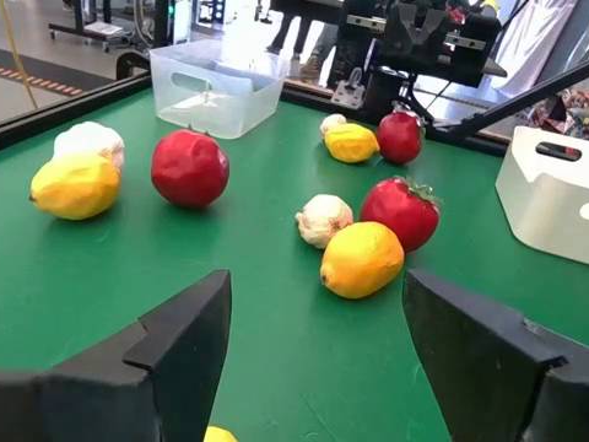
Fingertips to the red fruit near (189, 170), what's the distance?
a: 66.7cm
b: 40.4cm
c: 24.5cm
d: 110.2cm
c
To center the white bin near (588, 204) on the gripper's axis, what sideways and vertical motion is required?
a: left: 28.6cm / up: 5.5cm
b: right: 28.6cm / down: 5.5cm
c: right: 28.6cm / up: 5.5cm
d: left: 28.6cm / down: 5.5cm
b
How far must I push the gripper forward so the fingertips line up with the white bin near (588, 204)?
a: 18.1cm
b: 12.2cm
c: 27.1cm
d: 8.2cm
c
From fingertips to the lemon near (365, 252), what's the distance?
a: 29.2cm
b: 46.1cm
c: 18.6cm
c
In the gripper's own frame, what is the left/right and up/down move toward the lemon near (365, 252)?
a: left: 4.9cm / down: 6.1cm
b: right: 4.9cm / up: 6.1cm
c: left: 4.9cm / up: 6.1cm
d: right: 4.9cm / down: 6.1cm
d
